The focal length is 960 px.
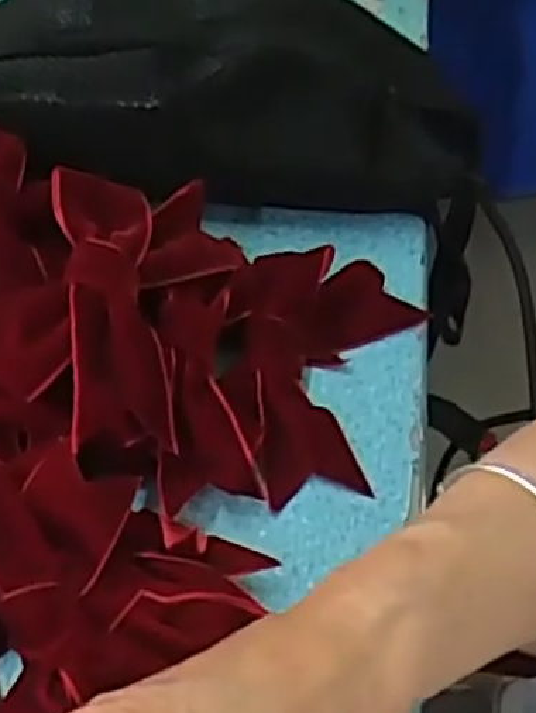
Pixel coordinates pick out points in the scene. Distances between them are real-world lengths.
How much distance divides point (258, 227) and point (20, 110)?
0.127 meters

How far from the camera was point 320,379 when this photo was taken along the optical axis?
0.420 m

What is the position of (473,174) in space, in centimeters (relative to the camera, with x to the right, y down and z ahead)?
(10.1, -9.0, 48.8)

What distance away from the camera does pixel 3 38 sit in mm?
452

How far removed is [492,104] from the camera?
1.348 metres

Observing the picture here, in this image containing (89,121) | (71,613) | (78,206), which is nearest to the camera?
(71,613)

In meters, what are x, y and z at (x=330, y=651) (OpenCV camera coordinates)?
(0.015, 0.070, 0.225)

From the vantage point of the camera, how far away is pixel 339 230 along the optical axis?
48.2 centimetres

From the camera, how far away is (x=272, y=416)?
1.292ft

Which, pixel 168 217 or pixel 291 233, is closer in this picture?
pixel 168 217

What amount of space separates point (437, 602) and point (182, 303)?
177mm

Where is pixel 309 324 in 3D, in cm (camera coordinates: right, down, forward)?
(1.8, -1.4, 42.4)

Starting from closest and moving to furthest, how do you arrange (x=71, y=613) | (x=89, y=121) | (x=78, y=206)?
1. (x=71, y=613)
2. (x=78, y=206)
3. (x=89, y=121)

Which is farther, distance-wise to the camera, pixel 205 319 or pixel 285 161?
pixel 285 161

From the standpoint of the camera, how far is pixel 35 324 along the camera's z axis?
1.113ft

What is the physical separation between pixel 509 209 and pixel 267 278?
118.9 centimetres

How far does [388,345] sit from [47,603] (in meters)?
0.196

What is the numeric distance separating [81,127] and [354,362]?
17.2 cm

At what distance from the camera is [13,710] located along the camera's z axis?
0.991 feet

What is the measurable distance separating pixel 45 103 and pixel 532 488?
0.282 meters

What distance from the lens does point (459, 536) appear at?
0.277m

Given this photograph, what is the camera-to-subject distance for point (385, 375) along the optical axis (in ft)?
1.388

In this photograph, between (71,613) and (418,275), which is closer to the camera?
(71,613)
